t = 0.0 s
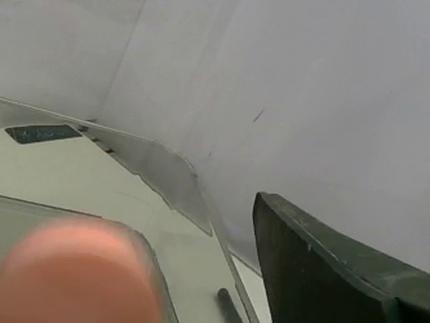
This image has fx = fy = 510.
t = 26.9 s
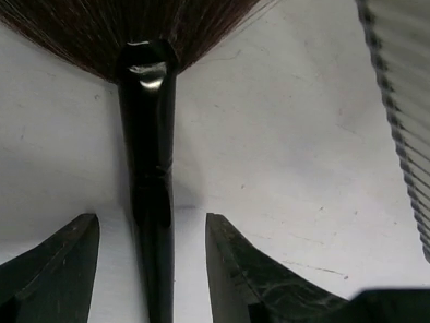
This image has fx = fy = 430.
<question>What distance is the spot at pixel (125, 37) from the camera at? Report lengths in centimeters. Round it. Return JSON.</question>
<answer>{"result_cm": 11}</answer>
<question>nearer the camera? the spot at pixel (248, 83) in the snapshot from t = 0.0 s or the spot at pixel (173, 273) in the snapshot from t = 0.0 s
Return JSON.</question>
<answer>{"result": "spot at pixel (173, 273) in the snapshot from t = 0.0 s"}</answer>
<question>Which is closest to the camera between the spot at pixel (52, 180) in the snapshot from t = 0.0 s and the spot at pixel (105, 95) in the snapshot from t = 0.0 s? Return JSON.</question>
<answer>{"result": "spot at pixel (52, 180) in the snapshot from t = 0.0 s"}</answer>
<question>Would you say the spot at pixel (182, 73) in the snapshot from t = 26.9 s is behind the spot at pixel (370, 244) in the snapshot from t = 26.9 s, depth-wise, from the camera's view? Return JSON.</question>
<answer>{"result": false}</answer>
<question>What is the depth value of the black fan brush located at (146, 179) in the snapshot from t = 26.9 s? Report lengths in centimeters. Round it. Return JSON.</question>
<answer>{"result_cm": 13}</answer>
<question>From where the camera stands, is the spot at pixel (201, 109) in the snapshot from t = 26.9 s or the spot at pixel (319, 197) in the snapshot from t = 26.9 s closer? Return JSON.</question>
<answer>{"result": "spot at pixel (201, 109) in the snapshot from t = 26.9 s"}</answer>
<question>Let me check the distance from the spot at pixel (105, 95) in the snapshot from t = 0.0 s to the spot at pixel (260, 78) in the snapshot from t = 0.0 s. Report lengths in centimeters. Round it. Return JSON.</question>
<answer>{"result_cm": 23}</answer>
